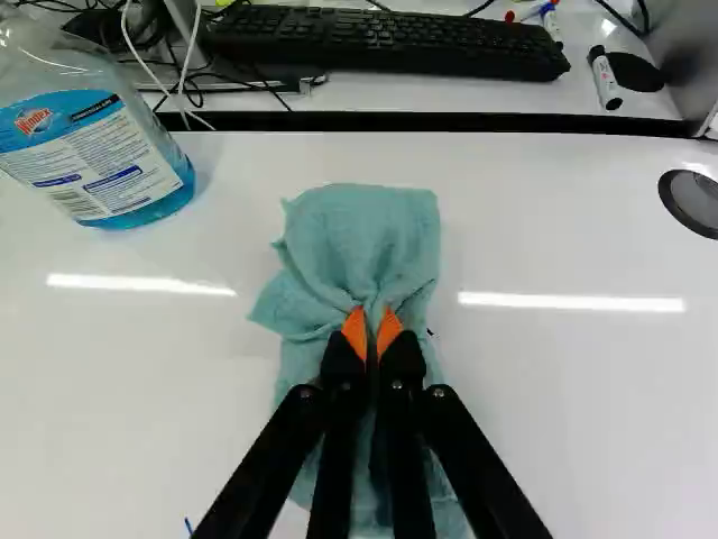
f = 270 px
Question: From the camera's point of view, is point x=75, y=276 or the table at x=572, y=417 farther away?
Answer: point x=75, y=276

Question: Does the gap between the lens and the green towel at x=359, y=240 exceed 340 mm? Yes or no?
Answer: no

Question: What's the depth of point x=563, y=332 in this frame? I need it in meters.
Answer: 0.214 m

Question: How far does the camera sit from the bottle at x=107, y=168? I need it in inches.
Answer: 7.9 in

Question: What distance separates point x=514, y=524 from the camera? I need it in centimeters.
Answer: 7.7 cm

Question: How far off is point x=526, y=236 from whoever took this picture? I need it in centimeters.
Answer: 25.0 cm

